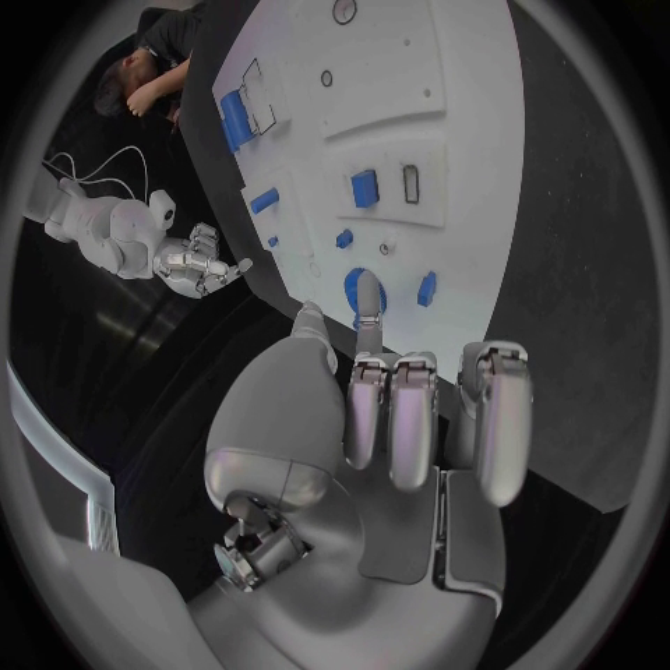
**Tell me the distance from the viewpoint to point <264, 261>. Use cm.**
Roughly 43.2 cm.

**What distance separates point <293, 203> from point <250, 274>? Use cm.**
They're about 44.1 cm apart.

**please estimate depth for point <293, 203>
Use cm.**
Roughly 21.2 cm from the viewpoint.

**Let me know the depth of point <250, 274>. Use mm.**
I'd say 581 mm.

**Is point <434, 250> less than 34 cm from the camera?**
Yes

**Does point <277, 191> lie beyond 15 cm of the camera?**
Yes

